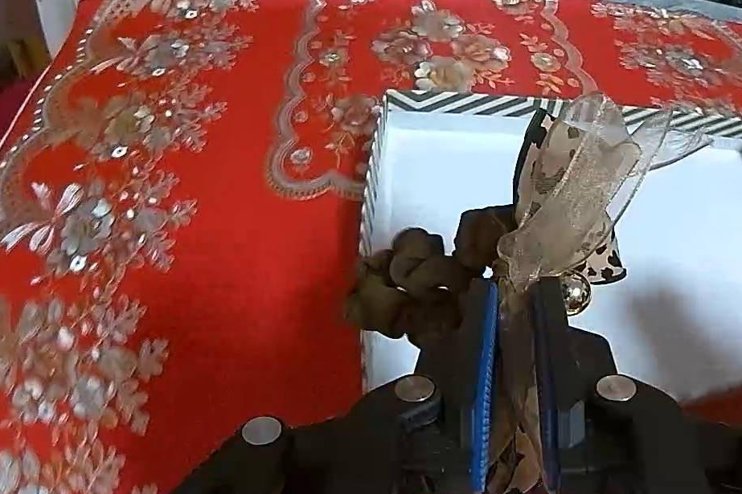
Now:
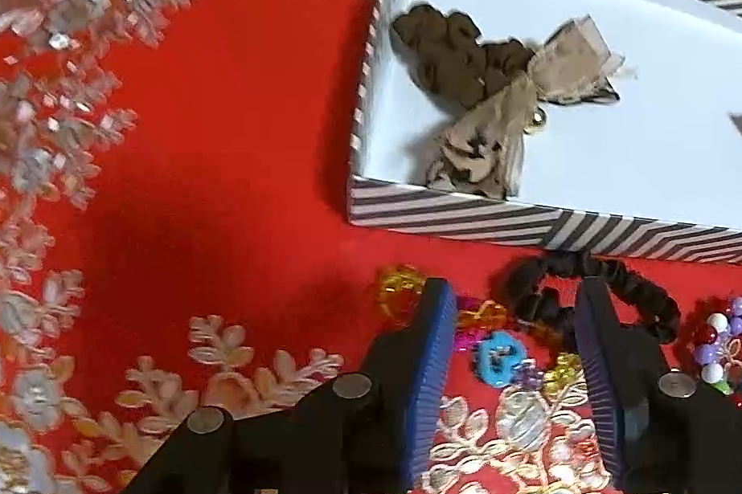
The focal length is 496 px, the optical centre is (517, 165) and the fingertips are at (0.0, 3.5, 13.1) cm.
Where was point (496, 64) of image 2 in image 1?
[474, 269]
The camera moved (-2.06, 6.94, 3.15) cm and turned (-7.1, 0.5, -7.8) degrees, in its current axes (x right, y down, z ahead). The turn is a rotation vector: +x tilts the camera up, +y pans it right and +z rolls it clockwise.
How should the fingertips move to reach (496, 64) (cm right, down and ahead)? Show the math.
Match in image 1: (474, 269)
Lens distortion: small
Corrected for the turn = (474, 269) rotated by (7.1, -0.5, 7.8) degrees = (461, 199)
Shift in y = 199 - 64 = 135 px
Pixels from centre = 199 - 165 = 34 px
Depth = (focal length · move down - pixels from centre · move ahead) / shift = (496 · 6.94 - 34 · 3.15) / 135 = (3442.24 - 107.1) / 135 = 3335.14 / 135 = 24.7 cm
Right of the camera = (x - centre x) · depth / focal length = (496 - 517) · 24.7 / 496 = -1.0 cm
Down from the camera = (y - centre y) · depth / focal length = (64 - 165) · 24.7 / 496 = -5.0 cm
From the fingertips = (right, down, depth) - fingertips = (-1.0, -5.0, 24.7) - (0.0, 3.5, 13.1) = (-1.0, -8.5, 11.6) cm
Between the fingers? no
